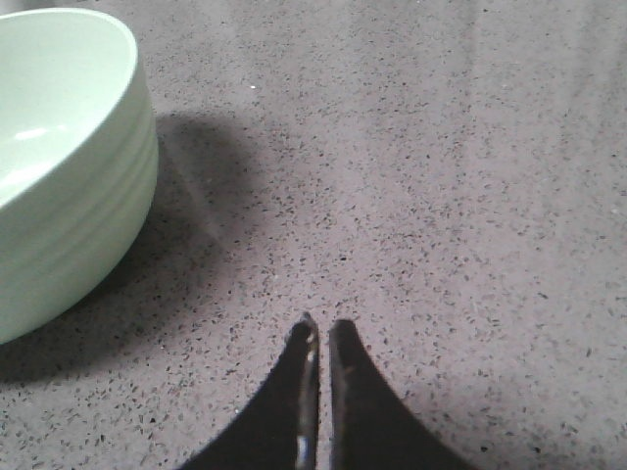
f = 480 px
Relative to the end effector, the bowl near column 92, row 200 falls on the left.
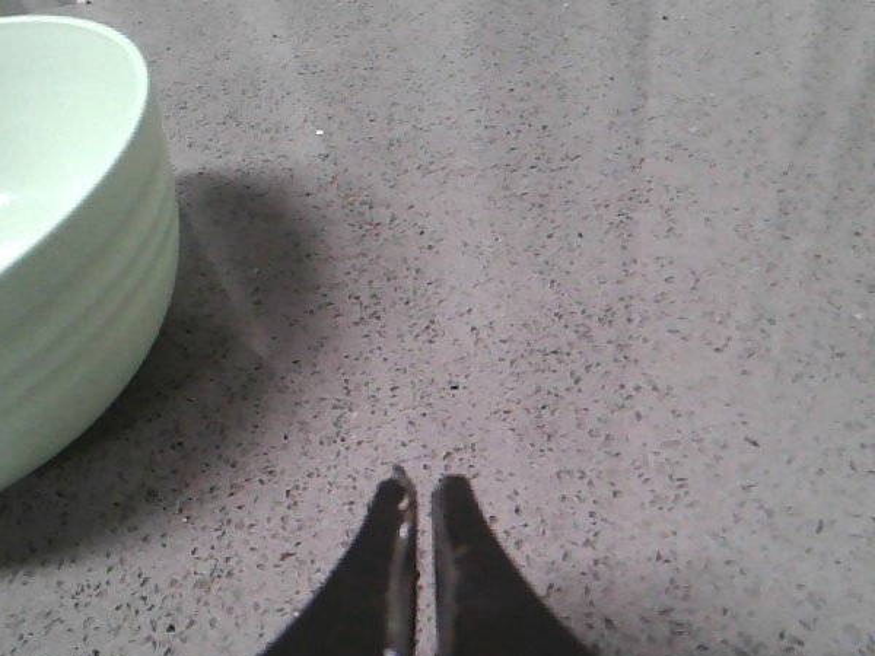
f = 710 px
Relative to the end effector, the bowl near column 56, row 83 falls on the left.
